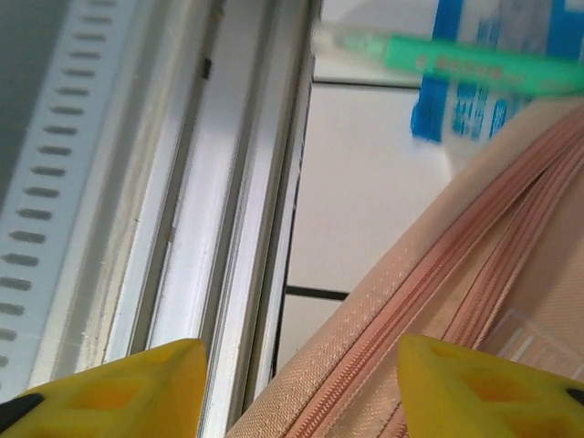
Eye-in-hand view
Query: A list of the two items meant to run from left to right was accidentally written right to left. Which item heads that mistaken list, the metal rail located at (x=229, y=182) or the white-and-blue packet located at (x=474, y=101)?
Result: The white-and-blue packet.
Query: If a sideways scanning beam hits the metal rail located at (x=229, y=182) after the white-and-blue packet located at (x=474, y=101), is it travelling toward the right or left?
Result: Left.
